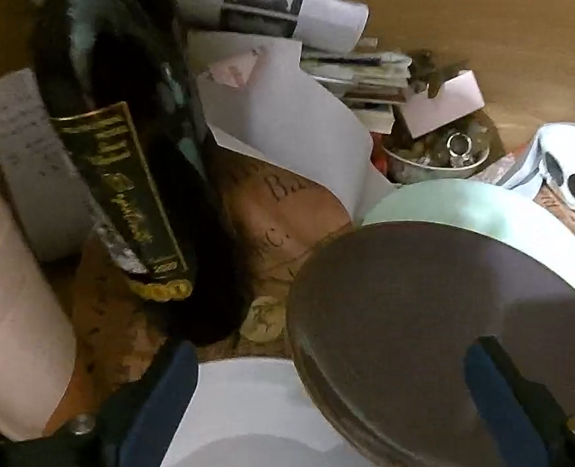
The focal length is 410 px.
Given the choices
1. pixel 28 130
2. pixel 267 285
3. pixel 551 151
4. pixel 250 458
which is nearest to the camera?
pixel 250 458

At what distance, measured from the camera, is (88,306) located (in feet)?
0.74

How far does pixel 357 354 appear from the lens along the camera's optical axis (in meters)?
0.17

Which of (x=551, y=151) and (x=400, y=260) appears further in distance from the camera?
(x=551, y=151)

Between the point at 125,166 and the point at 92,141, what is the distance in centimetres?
1.8

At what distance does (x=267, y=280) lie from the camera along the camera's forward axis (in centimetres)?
27.1

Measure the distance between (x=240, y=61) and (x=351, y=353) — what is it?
159mm

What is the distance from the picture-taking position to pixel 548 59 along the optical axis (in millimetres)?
329

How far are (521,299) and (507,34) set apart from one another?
0.27m

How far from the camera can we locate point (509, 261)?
0.25 meters

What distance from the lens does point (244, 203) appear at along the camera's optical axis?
0.25m

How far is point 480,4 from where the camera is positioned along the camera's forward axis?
304mm

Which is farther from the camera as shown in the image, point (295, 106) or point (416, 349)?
point (295, 106)

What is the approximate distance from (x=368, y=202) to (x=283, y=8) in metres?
0.15

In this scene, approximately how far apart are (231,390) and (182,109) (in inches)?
5.55

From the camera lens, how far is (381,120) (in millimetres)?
281

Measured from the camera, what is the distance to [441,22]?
0.32 meters

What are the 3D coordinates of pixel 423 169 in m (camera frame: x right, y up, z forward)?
(0.109, 0.052, 0.312)

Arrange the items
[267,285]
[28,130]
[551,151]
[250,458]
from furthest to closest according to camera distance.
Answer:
[551,151]
[267,285]
[28,130]
[250,458]

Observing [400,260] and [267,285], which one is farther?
[267,285]

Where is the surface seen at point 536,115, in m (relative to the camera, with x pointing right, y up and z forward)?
(0.274, 0.133, 0.374)

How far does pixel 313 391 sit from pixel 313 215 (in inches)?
4.79

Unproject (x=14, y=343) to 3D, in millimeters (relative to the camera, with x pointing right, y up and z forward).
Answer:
(-124, -49, 147)
